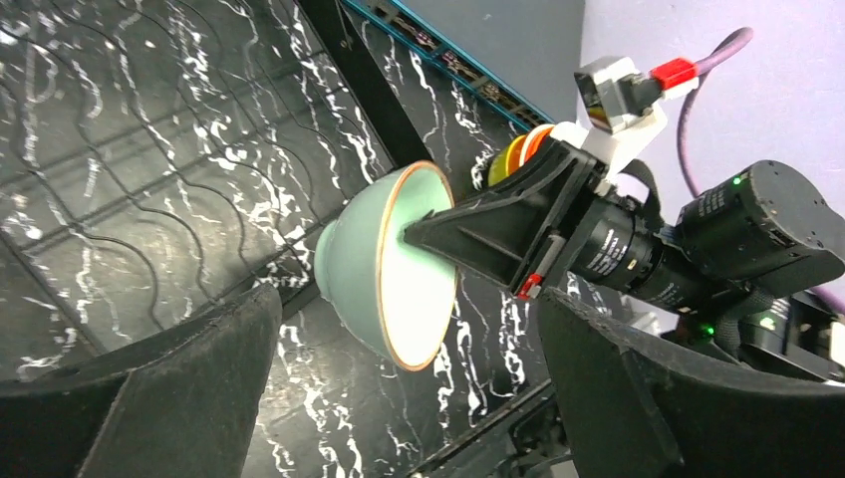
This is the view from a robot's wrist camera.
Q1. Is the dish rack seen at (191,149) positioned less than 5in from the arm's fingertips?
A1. No

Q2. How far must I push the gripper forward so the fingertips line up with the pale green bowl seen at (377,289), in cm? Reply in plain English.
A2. To be level with the pale green bowl seen at (377,289), the gripper must still advance 2.8cm.

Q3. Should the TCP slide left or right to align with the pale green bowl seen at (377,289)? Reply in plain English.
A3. To bring the tool in line with the pale green bowl seen at (377,289), nudge it left.

